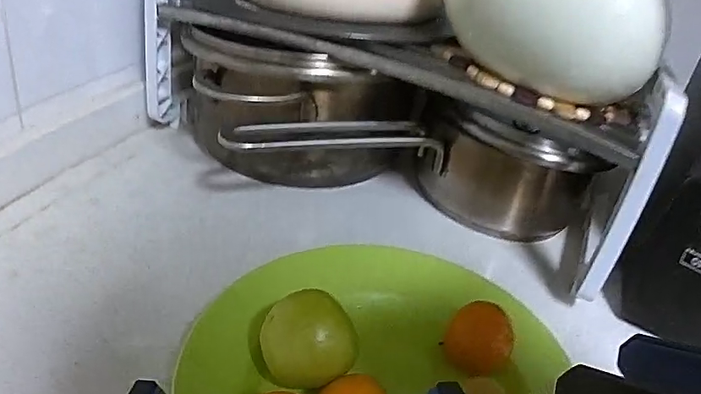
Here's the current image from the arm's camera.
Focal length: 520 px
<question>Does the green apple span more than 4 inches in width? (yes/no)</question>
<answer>No</answer>
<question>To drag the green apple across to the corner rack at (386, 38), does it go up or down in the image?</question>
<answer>Up</answer>
